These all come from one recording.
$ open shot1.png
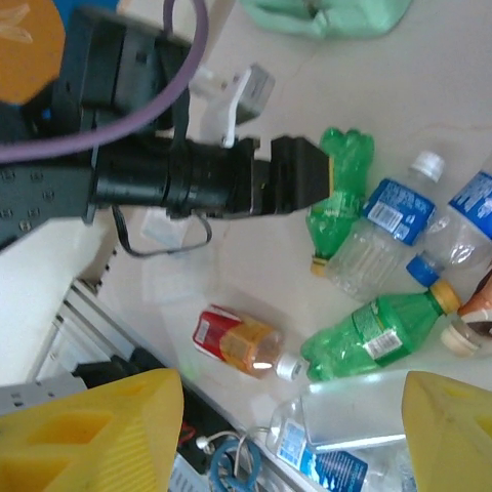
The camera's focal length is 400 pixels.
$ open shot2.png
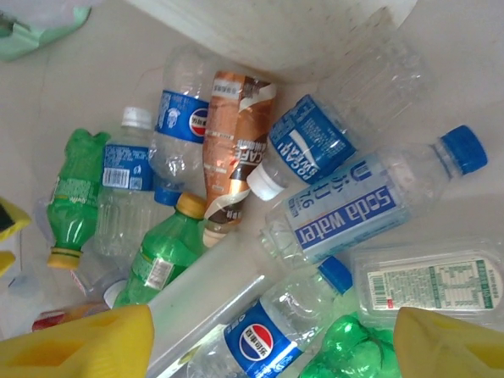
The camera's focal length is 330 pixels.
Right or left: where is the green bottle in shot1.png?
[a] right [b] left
[a]
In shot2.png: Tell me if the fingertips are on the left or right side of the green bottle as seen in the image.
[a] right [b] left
[a]
